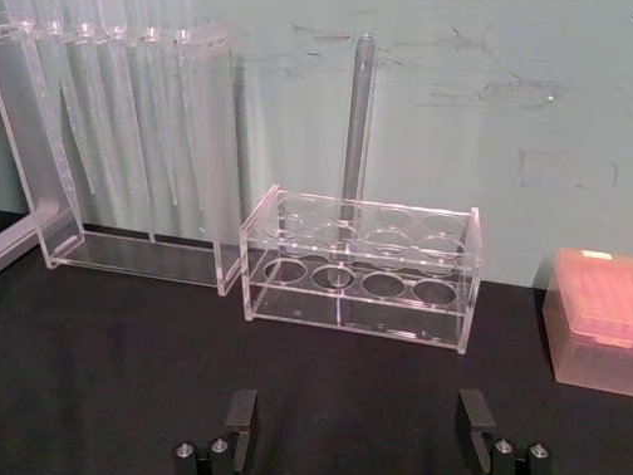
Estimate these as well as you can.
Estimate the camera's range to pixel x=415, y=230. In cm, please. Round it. ~38 centimetres.
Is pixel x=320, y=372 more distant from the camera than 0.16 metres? Yes.
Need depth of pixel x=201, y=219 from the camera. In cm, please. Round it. ~44 centimetres.
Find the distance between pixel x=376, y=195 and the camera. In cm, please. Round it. ~39 centimetres.
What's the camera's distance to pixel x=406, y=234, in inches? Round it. ~15 inches.
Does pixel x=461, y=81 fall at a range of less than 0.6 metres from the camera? Yes.
